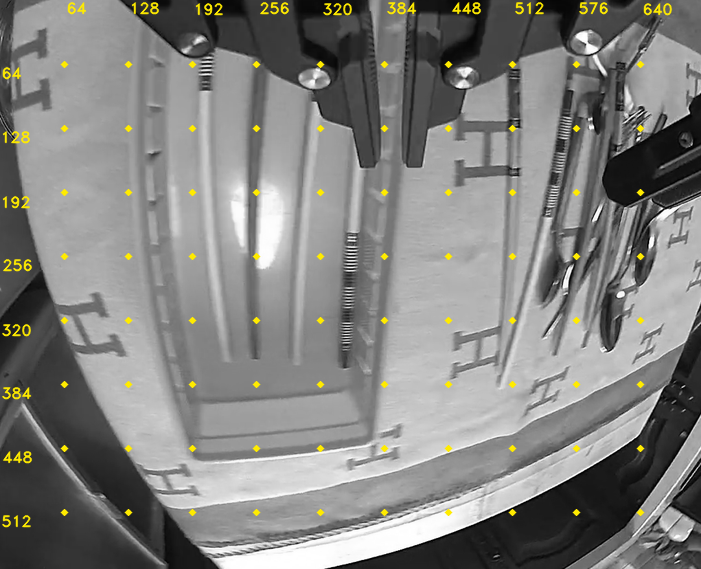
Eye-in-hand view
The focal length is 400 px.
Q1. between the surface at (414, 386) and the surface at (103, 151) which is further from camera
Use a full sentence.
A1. Of the surface at (414, 386) and the surface at (103, 151), the camera is farther from the surface at (414, 386).

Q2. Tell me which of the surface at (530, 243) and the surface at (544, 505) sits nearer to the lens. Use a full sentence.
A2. Of the surface at (530, 243) and the surface at (544, 505), the one in front from the camera's view is the surface at (530, 243).

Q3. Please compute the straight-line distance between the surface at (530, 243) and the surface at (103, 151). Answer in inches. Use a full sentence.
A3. Measured in 3D, the distance from the surface at (530, 243) to the surface at (103, 151) is 10.7 inches.

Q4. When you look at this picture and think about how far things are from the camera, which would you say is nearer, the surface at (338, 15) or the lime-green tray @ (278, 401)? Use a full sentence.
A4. The nearer to the camera, of the surface at (338, 15) and the lime-green tray @ (278, 401), is the surface at (338, 15).

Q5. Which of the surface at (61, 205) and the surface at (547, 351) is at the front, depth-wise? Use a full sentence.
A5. Between the surface at (61, 205) and the surface at (547, 351), the one more in the foreground is the surface at (61, 205).

